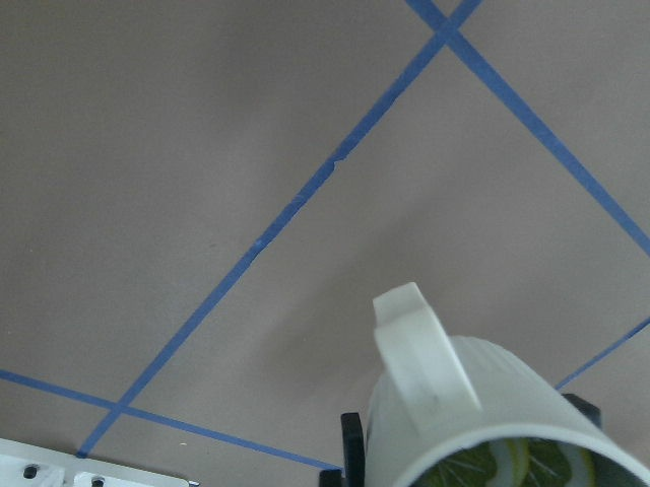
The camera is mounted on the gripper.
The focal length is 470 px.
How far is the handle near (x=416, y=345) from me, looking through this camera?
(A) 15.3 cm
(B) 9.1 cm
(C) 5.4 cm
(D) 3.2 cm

A

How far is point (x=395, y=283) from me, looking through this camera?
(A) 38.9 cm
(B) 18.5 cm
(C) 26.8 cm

A

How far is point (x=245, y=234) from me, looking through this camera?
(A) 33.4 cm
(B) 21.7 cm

A

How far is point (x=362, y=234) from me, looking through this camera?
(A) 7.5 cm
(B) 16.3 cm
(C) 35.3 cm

C

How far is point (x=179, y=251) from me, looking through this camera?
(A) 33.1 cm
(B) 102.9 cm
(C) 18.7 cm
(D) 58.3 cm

A

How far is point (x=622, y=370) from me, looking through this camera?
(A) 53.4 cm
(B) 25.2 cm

A

